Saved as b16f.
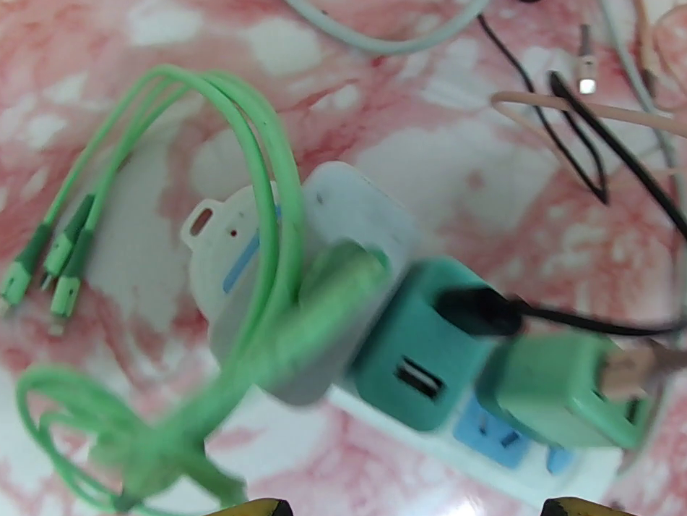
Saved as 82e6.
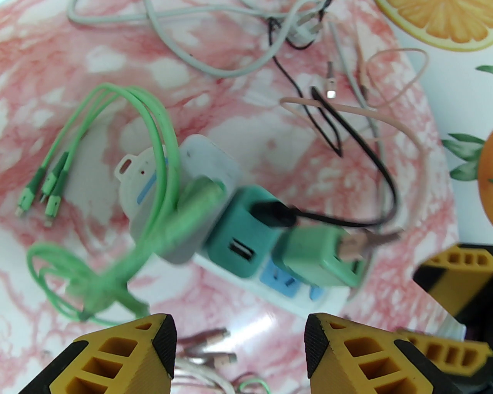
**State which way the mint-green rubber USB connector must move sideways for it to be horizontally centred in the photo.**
Right.

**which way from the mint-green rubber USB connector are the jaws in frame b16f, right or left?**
Right.

